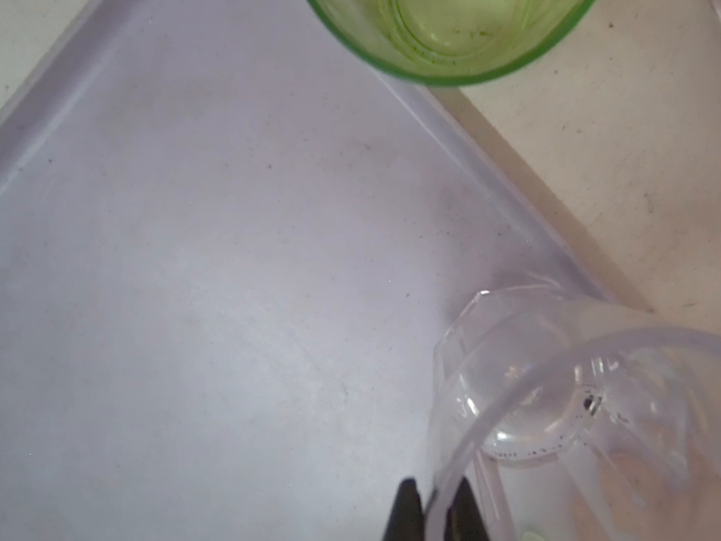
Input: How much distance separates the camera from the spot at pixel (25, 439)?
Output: Looks like 21.8 centimetres.
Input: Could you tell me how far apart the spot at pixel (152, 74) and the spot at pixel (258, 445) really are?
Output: Around 14.4 centimetres, point to point.
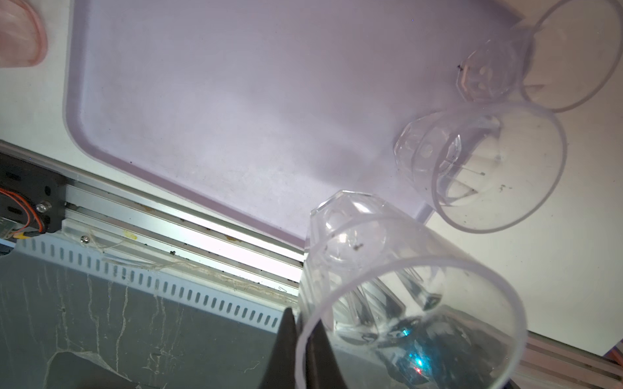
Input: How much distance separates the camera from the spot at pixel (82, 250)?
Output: Looks like 25.7 centimetres.
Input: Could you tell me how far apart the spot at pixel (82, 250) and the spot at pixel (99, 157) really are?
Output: Around 12.4 centimetres, point to point.
